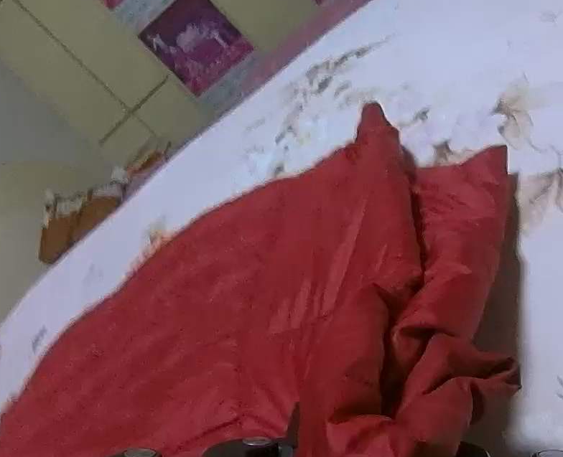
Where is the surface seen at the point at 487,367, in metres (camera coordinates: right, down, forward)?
(0.051, 0.035, 0.125)

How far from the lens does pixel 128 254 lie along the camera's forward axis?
0.621m

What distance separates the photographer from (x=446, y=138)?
31.3 cm

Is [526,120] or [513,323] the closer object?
[513,323]

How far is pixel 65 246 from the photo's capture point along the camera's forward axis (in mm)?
2004

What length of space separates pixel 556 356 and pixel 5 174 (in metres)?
2.298

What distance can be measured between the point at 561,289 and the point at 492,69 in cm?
20.4

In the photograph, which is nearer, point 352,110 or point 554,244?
point 554,244

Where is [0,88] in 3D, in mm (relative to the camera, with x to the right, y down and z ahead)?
(-1384, -706, 2337)

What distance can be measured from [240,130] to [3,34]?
2.392 meters

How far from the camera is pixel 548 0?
0.349 m

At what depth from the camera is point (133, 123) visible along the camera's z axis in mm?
2708

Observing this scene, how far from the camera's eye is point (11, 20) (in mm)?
2343

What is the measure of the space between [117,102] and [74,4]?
568 mm

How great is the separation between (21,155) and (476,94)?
2.326 m

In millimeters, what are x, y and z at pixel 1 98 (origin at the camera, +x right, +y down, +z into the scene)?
(-1351, -646, 2306)

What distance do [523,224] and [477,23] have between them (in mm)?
254

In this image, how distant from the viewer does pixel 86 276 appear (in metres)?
0.703

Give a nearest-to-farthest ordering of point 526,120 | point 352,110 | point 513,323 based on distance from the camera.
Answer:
1. point 513,323
2. point 526,120
3. point 352,110

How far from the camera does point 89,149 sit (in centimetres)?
268.0

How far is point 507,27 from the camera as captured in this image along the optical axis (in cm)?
36.1

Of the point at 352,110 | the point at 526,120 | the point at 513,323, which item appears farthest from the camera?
the point at 352,110
